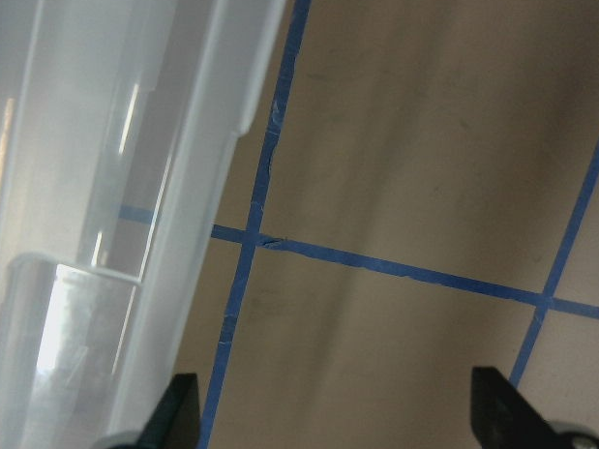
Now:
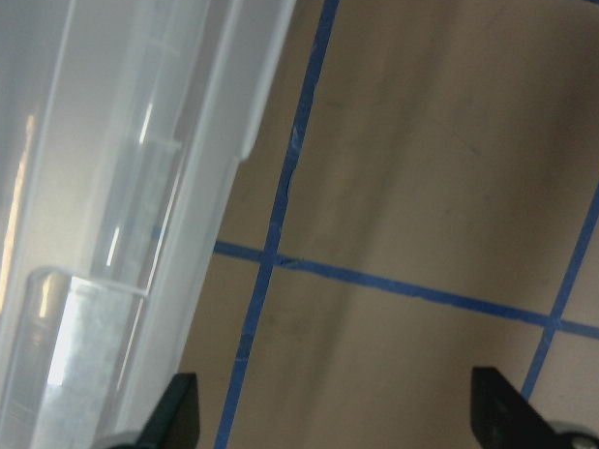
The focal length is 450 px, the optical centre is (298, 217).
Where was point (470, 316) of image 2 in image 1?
[460, 296]
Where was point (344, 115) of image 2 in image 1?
[326, 88]
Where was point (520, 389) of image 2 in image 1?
[511, 370]
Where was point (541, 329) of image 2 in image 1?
[533, 308]
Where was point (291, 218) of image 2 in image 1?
[274, 196]
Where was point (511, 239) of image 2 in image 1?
[502, 216]
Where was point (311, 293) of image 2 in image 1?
[295, 274]
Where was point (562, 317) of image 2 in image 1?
[555, 295]
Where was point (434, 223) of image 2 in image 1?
[423, 200]
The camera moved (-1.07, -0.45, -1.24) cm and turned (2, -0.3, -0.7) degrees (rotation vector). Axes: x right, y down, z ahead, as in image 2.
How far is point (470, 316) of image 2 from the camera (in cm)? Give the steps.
Same point in image 1: (460, 296)
Lens distortion: small
With the camera's turn undone = (460, 296) rotated by (-2, 0.3, 0.7) degrees = (463, 314)
Disparity in x = 463 - 470 = -7 px, too small to triangulate
Depth by eye ≈ 35.8 cm
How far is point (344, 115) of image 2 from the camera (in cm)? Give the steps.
Same point in image 1: (326, 88)
Lens distortion: small
With the camera's turn undone = (326, 88) rotated by (-2, 0.3, 0.7) degrees = (330, 105)
Disparity in x = 330 - 344 = -14 px
Pixels from centre = 330 - 298 = 32 px
Depth = (focal length * move right - pixels from centre * move ahead) / disparity = (450 * (-1.07) - 32 * (-1.24)) / (-14) = (-481.5 - (-39.68)) / (-14) = -441.82 / (-14) = 31.6 cm
